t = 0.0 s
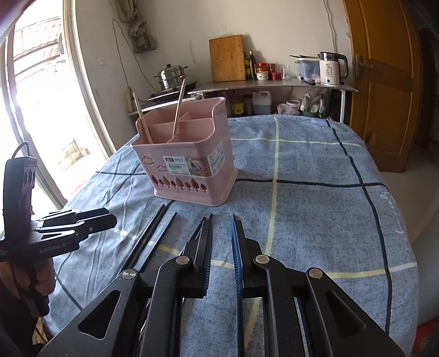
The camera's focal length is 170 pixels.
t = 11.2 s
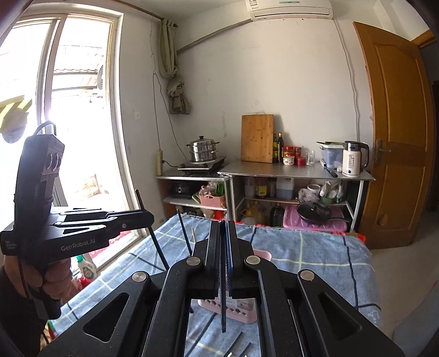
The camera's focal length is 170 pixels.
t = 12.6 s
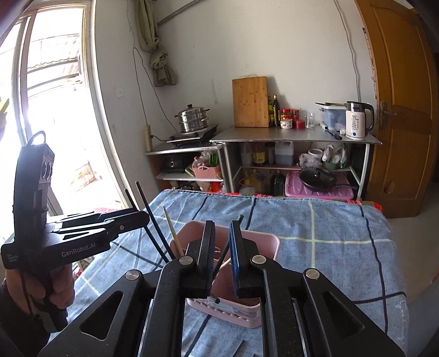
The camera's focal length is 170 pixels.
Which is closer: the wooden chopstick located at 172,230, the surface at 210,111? the wooden chopstick located at 172,230
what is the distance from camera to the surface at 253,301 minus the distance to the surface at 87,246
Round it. 14 cm
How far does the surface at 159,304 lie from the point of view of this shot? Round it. 5 cm
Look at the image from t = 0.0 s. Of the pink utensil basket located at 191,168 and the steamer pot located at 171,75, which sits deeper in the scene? the steamer pot
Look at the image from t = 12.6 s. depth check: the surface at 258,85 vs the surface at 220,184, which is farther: the surface at 220,184
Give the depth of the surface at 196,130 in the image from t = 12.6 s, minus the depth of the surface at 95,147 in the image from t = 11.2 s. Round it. -139 cm
